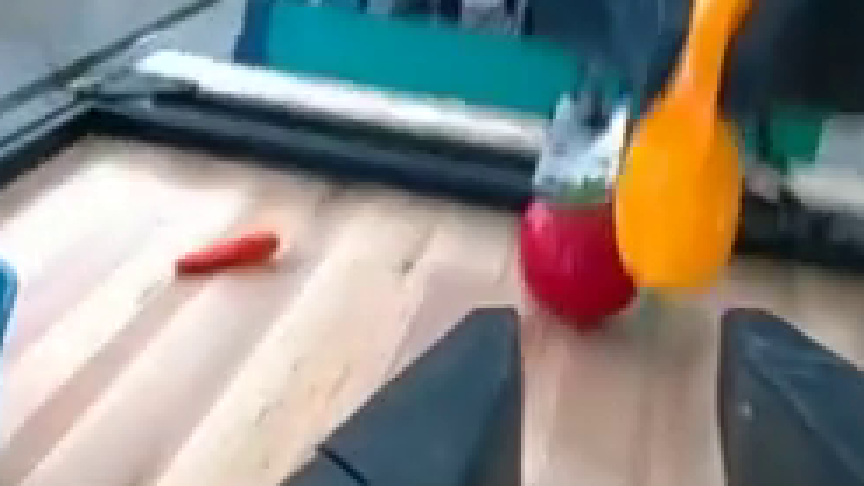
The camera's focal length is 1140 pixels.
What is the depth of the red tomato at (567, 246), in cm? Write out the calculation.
Physical size ~ 6.1 cm
Endpoints: (553, 202), (592, 322)
Size in the image = sqrt((592 - 553)**2 + (322 - 202)**2) = 126 px
Depth = focal length * physical size / size in the image = 1140 * 6.1 / 126 = 55.2 cm
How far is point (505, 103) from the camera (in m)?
1.522
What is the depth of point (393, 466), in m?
0.071
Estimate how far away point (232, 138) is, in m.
0.712
